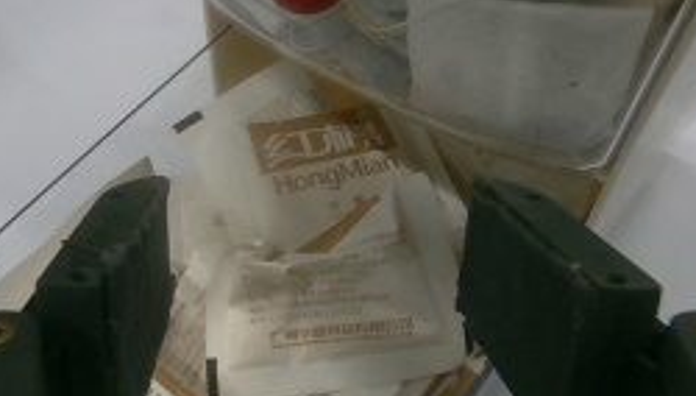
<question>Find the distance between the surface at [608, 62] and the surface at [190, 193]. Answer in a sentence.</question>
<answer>My estimate is 4.6in.</answer>
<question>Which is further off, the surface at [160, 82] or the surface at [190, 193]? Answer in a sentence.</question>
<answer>It's the surface at [160, 82].</answer>
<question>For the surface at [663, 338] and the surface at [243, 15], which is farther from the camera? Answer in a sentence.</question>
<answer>The surface at [243, 15] is deeper.</answer>
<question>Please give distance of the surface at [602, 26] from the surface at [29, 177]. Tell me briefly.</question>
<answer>~9.3in</answer>
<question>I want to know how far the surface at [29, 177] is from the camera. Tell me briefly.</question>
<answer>Depth: 9.9in.</answer>
